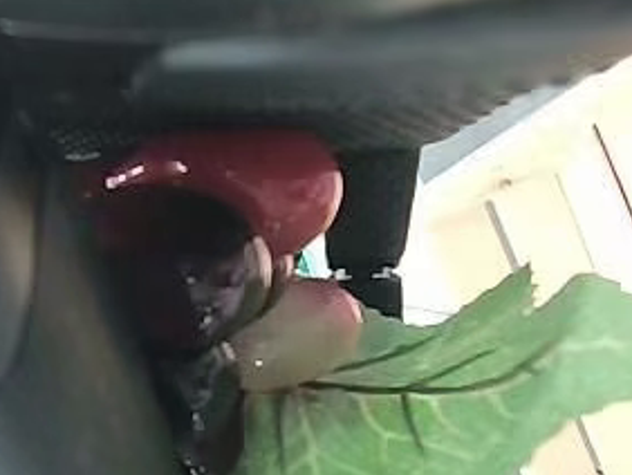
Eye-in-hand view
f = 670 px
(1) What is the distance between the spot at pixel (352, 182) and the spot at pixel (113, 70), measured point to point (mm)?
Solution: 91 millimetres.
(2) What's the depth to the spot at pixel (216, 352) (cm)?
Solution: 9.2 centimetres.
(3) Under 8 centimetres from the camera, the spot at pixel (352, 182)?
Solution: Nope.
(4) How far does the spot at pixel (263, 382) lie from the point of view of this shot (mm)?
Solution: 110 millimetres.
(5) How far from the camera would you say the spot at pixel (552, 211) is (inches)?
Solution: 24.9 inches.
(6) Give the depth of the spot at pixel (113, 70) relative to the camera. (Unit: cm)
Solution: 6.5 centimetres.
